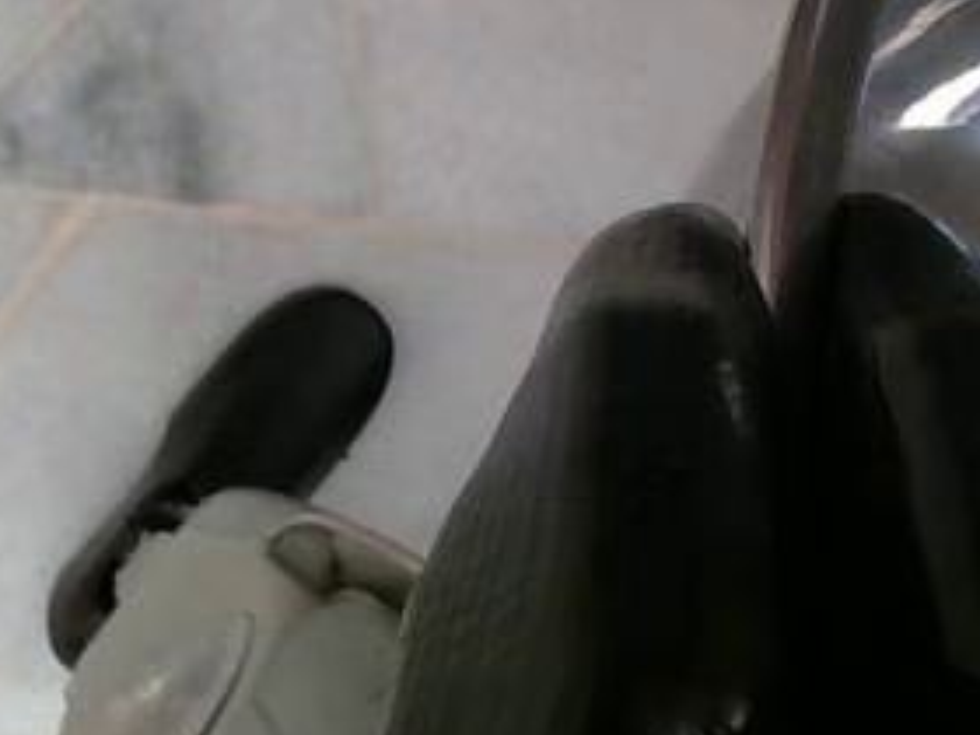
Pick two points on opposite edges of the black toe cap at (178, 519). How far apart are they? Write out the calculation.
Physical size ~ 19.5 cm
Opposite edges: (56, 655), (370, 306)
Size in the image = sqrt((370 - 56)**2 + (655 - 306)**2) = 469 px
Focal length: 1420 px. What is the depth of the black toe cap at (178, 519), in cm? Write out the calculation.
Depth = focal length * physical size / size in the image = 1420 * 19.5 / 469 = 59.0 cm
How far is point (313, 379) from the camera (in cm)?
61.3
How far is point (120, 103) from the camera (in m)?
0.621
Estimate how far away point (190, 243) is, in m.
0.630
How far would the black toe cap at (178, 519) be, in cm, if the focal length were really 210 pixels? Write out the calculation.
Depth = focal length * physical size / size in the image = 210 * 19.5 / 469 = 8.7 cm
